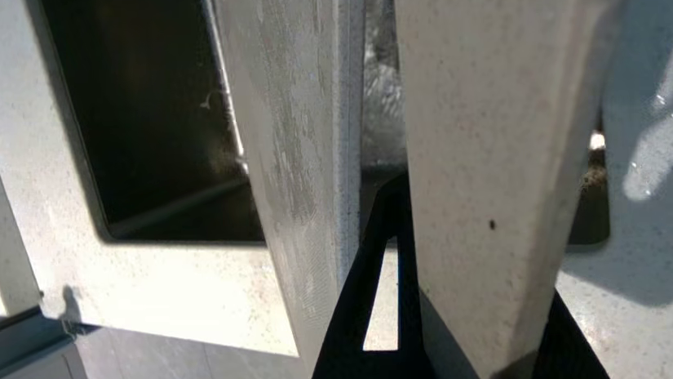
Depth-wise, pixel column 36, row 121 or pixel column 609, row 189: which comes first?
Pixel column 609, row 189
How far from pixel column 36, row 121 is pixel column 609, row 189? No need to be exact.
56 cm
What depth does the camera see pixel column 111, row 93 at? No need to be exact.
59 cm
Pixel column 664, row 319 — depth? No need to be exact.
27 cm
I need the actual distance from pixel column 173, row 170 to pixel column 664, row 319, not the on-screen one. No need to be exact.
54 cm
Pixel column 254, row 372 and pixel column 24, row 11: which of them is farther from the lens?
Pixel column 254, row 372
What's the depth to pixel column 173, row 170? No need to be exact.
65 cm
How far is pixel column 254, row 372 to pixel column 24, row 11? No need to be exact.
154 cm
